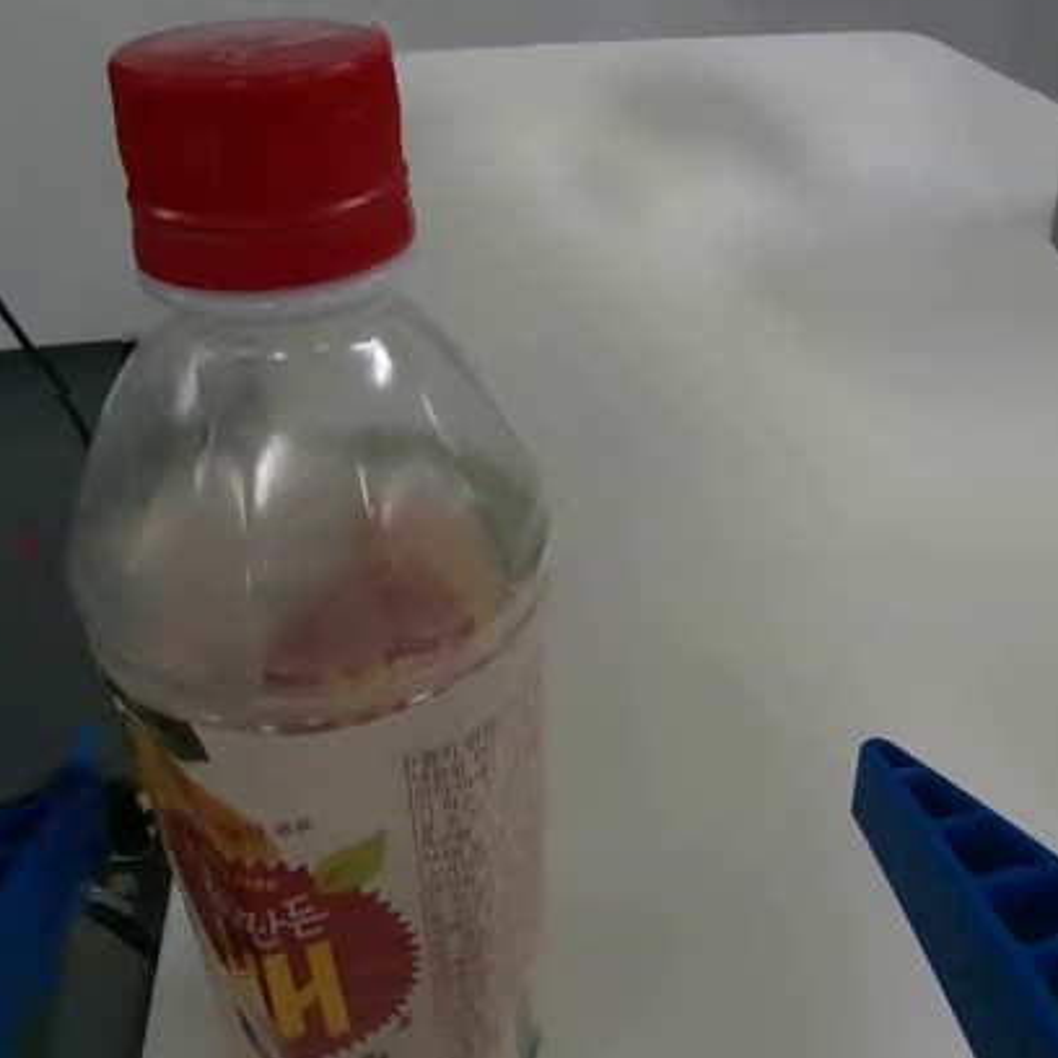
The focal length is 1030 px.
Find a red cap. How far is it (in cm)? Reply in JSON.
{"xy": [224, 156], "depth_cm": 9.9}
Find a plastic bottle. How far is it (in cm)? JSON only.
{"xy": [312, 584], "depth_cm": 11.4}
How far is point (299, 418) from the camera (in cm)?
11.2
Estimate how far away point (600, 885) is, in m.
0.254
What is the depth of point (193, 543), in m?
0.115
